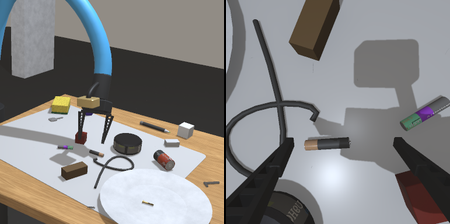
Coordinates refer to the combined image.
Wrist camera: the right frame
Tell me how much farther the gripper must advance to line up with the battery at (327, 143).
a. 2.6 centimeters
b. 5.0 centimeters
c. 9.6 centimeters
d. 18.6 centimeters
a. 2.6 centimeters
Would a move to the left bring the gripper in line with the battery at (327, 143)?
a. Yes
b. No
a. Yes
